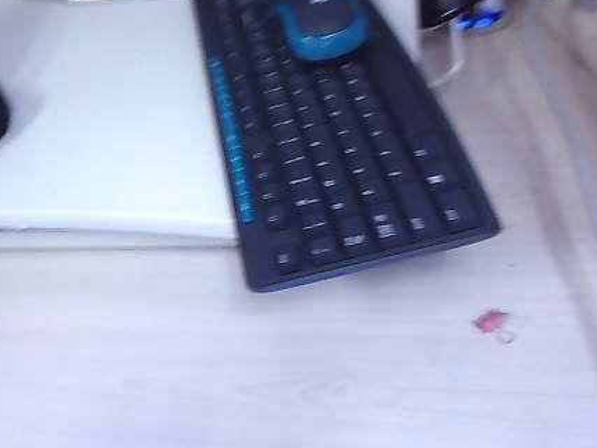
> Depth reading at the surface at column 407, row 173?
About 15.0 inches
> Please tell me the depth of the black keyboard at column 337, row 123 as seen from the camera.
About 16.5 inches
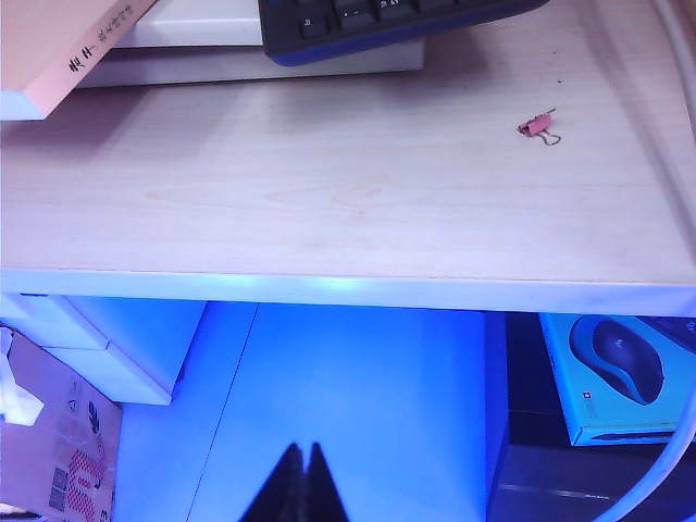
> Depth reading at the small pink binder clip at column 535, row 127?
About 11.1 inches
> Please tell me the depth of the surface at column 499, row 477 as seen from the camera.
About 21.2 inches
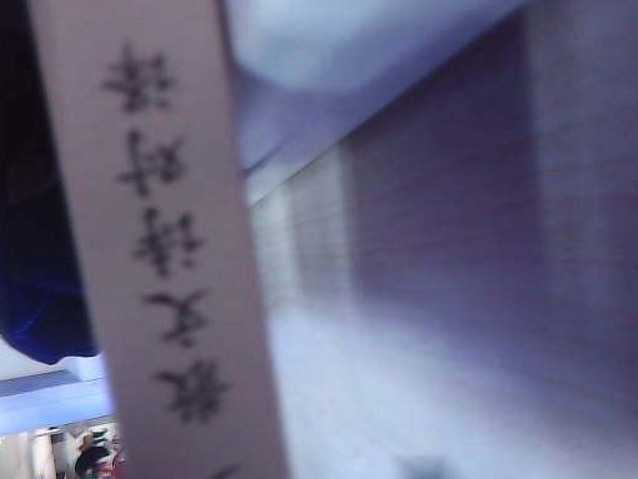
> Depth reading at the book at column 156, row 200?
About 2.1 inches
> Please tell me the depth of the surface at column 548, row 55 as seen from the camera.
About 3.8 inches
